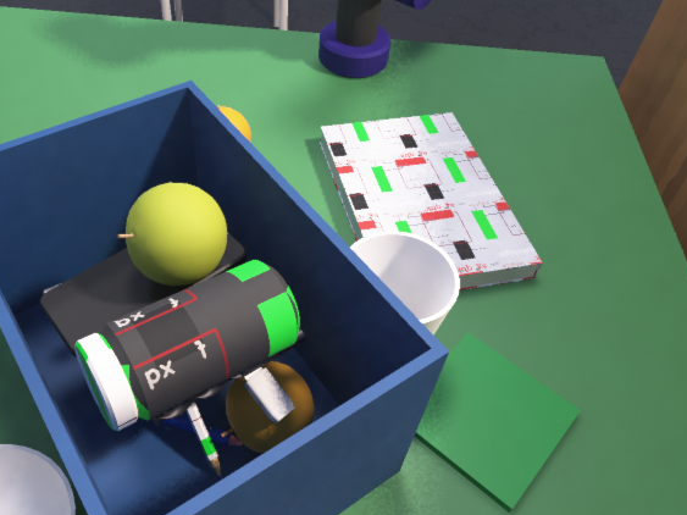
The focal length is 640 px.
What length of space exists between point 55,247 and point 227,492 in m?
0.312

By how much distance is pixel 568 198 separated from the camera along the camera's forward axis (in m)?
0.710

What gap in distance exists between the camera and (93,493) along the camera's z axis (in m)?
0.292

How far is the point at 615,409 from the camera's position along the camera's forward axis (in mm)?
546

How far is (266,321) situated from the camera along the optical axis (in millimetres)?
390

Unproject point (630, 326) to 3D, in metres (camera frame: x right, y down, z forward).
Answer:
(0.261, 0.063, 0.604)

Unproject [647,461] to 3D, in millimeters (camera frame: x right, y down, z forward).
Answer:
(237, 160, 519)

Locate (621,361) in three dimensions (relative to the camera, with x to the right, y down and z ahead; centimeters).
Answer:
(24.2, 9.1, 57.8)

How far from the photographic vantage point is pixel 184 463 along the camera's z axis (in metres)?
0.475

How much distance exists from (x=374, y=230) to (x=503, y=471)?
24.4 centimetres

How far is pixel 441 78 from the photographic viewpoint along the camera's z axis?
83.6 cm

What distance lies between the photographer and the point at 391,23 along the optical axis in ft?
8.620

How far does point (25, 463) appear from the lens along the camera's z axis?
0.446 metres

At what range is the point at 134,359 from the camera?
0.350 m
